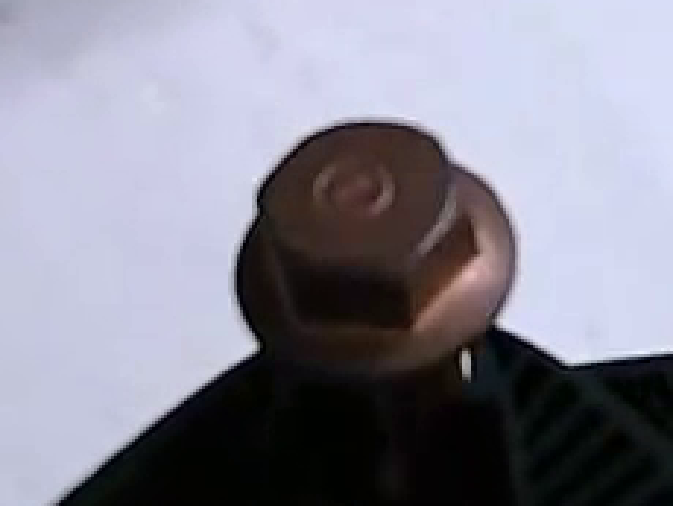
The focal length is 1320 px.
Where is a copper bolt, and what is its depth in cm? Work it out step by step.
Location: (376, 241)
Edges: (241, 251), (516, 251)
Size in the image = 516 − 241 = 275 px
True size ≈ 2.3 cm
Depth = focal length × true size ÷ size in the image = 1320 × 2.3 ÷ 275 = 11.0 cm
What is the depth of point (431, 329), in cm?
10.6
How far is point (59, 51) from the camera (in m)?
0.299
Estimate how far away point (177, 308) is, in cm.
28.6
